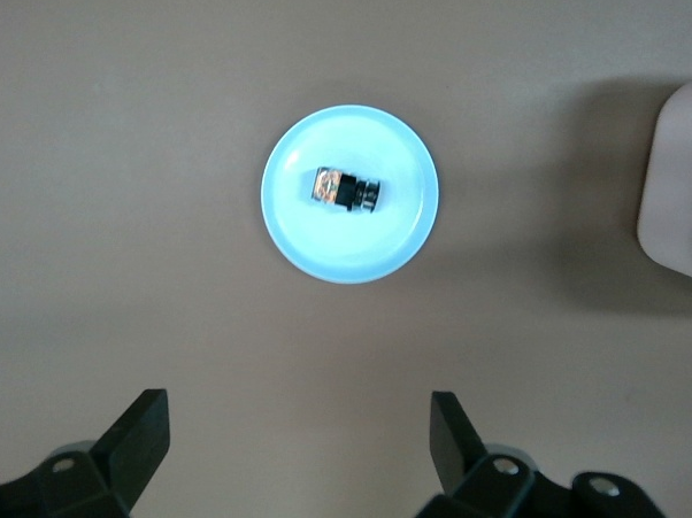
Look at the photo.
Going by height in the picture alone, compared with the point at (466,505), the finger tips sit higher.
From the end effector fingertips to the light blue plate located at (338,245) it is 13.1 inches.
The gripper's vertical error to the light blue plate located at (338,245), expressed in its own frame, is 1.4 inches up.
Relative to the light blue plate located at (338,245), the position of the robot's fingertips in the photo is lower.
